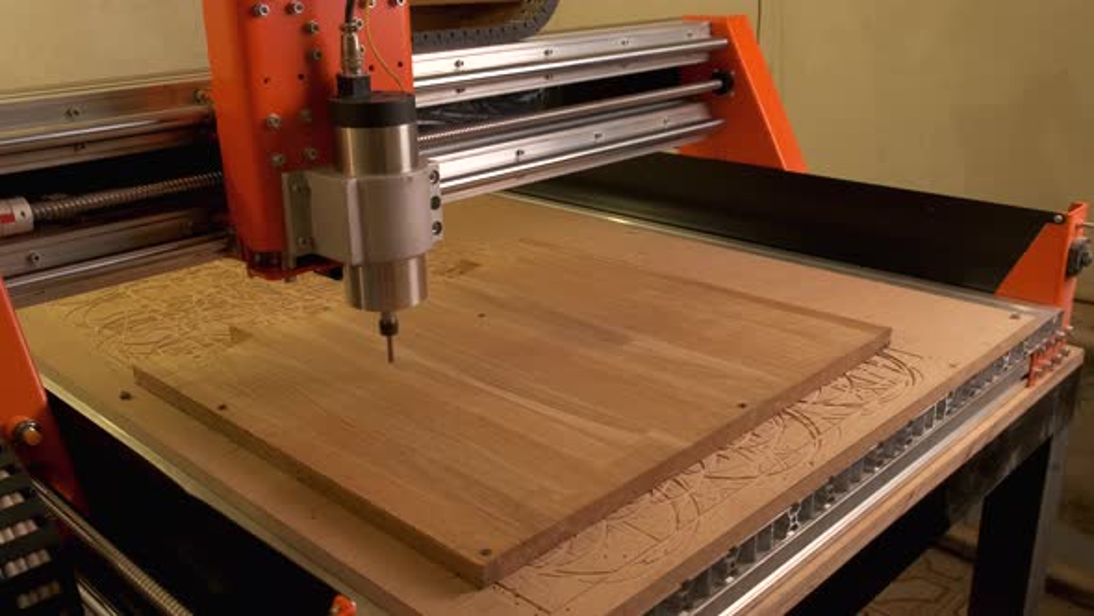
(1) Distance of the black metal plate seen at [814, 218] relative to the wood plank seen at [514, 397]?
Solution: 61.7 cm or so.
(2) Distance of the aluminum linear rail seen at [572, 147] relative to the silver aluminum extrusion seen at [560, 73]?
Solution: 8.6 cm or so.
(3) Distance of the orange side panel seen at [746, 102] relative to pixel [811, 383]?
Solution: 53.5 cm or so.
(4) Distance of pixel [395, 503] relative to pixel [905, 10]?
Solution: 160.3 cm or so.
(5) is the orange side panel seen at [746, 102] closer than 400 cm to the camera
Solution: yes
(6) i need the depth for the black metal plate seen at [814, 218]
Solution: 195.3 cm from the camera.
